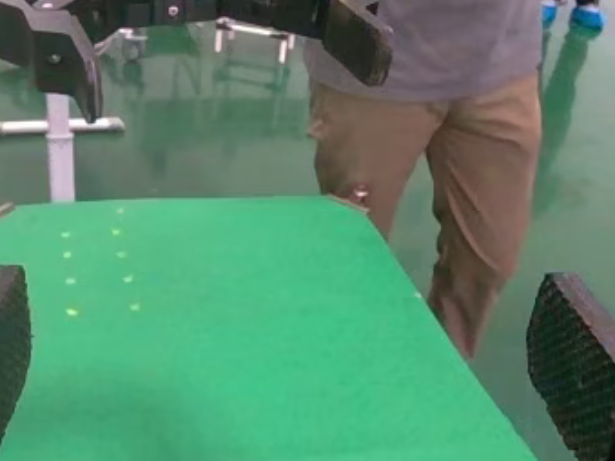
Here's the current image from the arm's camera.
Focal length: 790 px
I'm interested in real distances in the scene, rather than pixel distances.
Estimate the distance that separates pixel (167, 211) and pixel (563, 363).

Around 103.6 centimetres

Is pixel (162, 218) further back in the scene than pixel (563, 363)? Answer yes or no.

Yes

Has pixel (167, 211) got more than 48 centimetres of space between it and the camera? Answer yes or no.

Yes

How far is pixel (463, 51) from pixel (574, 298)?

Around 99.3 centimetres

